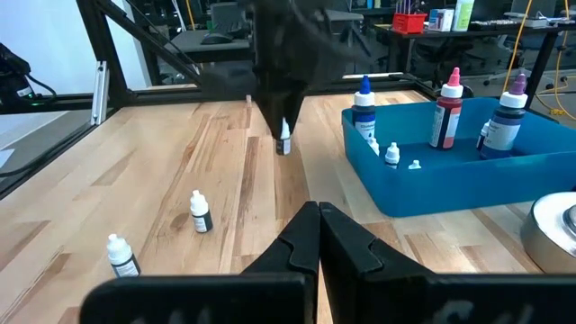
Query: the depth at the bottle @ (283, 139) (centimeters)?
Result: About 37.7 cm.
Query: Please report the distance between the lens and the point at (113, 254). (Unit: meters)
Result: Depth: 0.252 m.
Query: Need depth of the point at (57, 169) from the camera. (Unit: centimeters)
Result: Maybe 45.2 cm.
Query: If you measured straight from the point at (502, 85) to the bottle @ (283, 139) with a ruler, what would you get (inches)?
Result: I'd say 163.3 in.
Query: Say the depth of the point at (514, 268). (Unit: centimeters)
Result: Estimated at 26.0 cm.
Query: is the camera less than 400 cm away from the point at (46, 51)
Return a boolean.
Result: true
